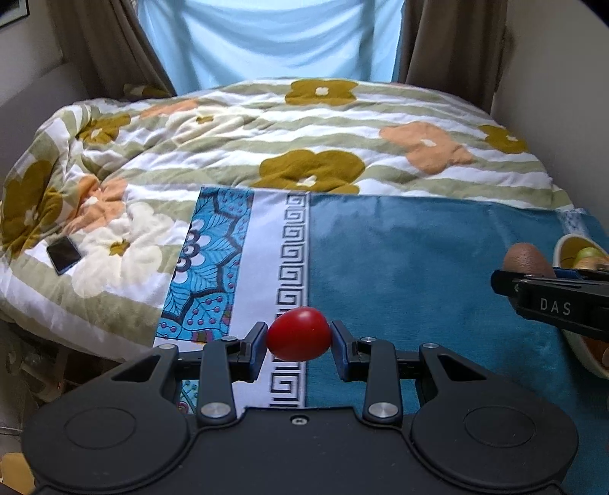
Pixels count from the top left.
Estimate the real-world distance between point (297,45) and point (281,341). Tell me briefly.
Between point (297,45) and point (281,341), the distance is 145 centimeters.
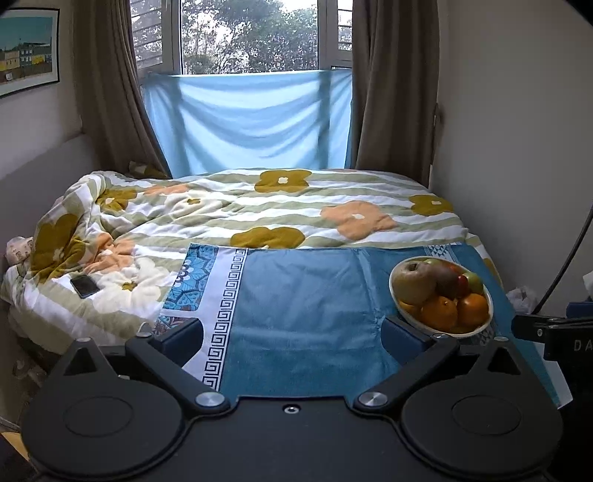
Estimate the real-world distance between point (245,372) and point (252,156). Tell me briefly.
Between point (245,372) and point (252,156), the distance is 153 centimeters.
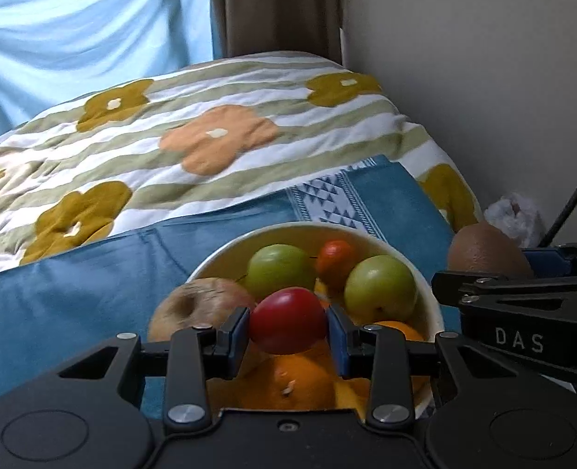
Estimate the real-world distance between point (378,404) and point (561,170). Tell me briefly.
Between point (378,404) and point (561,170), the distance is 77 centimeters.
